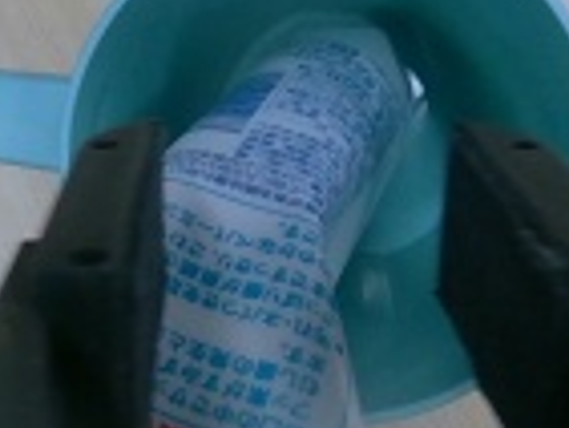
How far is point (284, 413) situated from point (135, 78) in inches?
3.74

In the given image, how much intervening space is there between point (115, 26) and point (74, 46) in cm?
11.2

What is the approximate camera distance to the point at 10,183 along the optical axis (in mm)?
251

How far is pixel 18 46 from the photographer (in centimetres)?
24.6

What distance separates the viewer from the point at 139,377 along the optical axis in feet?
0.252

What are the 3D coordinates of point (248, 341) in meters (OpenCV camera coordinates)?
(-0.004, 0.013, 0.091)

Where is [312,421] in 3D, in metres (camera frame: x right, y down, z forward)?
(0.003, 0.020, 0.088)

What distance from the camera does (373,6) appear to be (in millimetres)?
193

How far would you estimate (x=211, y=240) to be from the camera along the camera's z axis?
3.93 inches

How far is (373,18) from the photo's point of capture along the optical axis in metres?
0.199

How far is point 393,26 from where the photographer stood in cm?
20.1

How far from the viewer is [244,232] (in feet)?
0.330

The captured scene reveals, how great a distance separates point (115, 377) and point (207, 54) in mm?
123

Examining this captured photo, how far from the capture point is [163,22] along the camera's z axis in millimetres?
160

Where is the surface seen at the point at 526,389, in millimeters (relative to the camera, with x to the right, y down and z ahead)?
(22, 16, 82)
